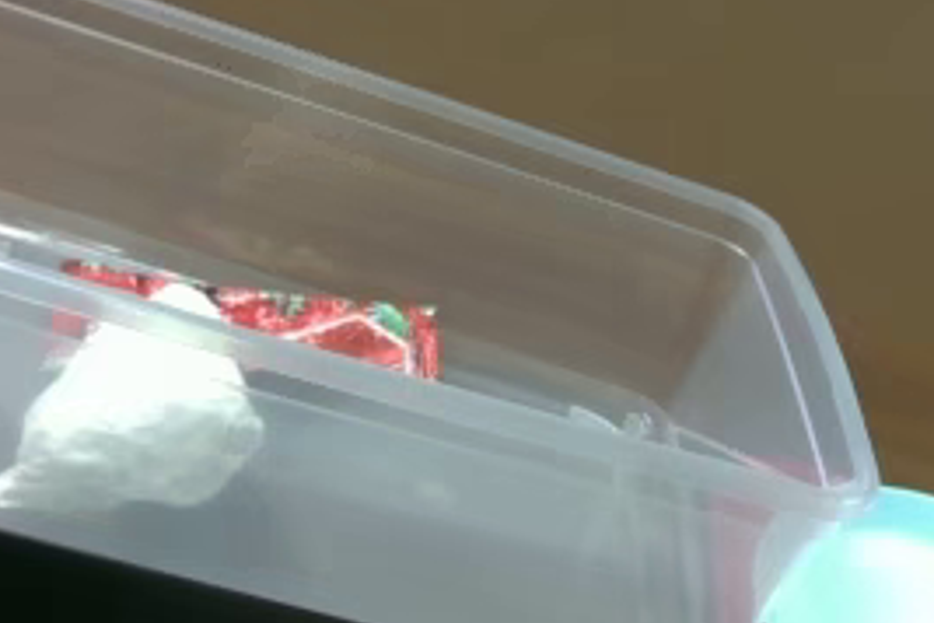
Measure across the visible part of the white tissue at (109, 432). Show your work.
Actual size ≈ 4.2 cm
Edges: (46, 390), (205, 498)
Apparent size = sqrt((205 - 46)^2 + (498 - 390)^2) = 192 px
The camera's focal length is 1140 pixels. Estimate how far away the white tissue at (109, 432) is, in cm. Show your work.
Distance = focal length * actual size / apparent size = 1140 * 4.2 / 192 = 24.9 cm
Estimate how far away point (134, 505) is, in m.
0.266
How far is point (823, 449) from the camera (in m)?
0.306
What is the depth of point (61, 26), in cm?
37.7
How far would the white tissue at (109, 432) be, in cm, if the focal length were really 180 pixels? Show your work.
Distance = focal length * actual size / apparent size = 180 * 4.2 / 192 = 3.9 cm
